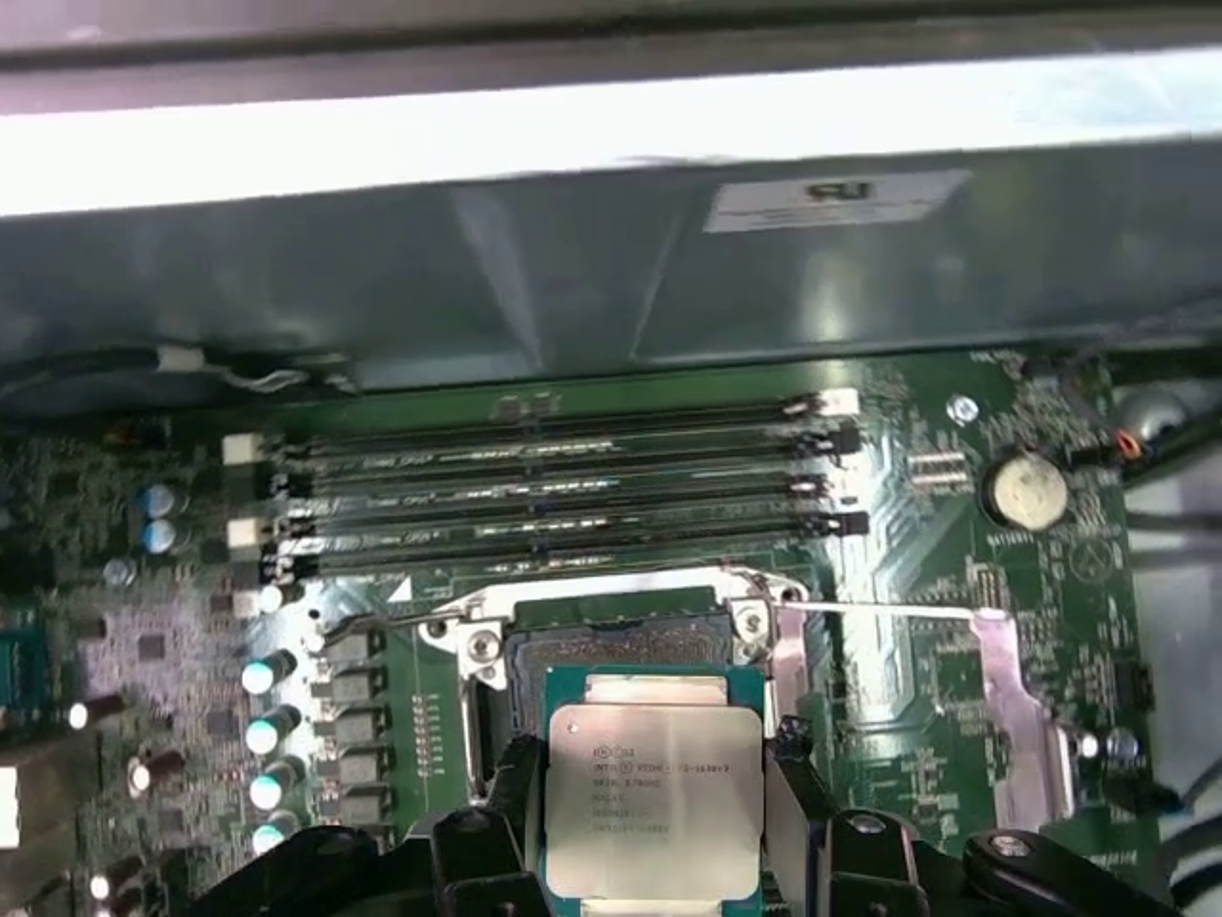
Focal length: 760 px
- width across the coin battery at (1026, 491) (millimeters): 23
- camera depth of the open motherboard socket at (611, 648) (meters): 0.20
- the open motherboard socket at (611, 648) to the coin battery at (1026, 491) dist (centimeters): 12
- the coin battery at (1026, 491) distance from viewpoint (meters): 0.20
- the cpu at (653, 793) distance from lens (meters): 0.15
